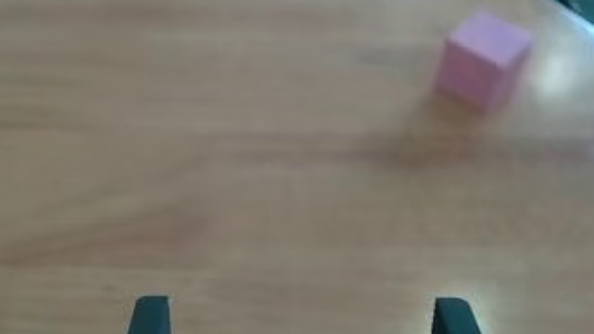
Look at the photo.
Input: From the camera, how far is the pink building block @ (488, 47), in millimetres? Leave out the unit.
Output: 323
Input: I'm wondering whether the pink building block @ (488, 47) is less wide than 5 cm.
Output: Yes
